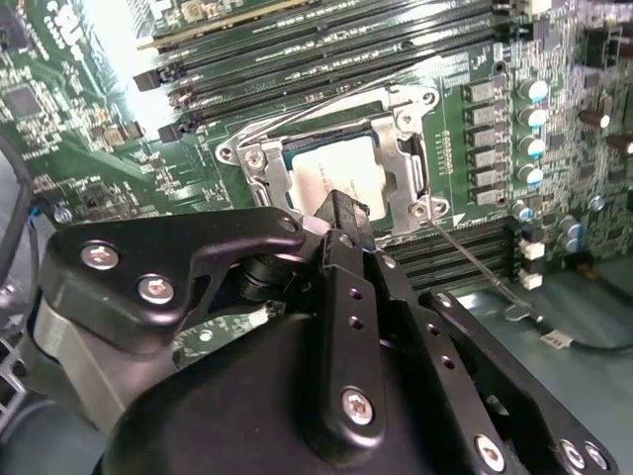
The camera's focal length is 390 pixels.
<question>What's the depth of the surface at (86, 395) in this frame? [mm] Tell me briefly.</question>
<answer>The camera is 65 millimetres from the surface at (86, 395).</answer>
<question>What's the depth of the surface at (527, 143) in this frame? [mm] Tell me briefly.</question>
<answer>The camera is 181 millimetres from the surface at (527, 143).</answer>
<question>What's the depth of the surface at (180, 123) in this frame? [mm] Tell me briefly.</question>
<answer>The camera is 168 millimetres from the surface at (180, 123).</answer>
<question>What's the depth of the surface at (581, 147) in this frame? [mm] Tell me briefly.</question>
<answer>The camera is 190 millimetres from the surface at (581, 147).</answer>
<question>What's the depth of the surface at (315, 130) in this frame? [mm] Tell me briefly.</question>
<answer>The camera is 175 millimetres from the surface at (315, 130).</answer>
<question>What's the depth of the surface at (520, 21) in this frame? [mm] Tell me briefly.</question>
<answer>The camera is 148 millimetres from the surface at (520, 21).</answer>
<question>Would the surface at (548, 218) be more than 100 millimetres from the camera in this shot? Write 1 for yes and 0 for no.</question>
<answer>1</answer>
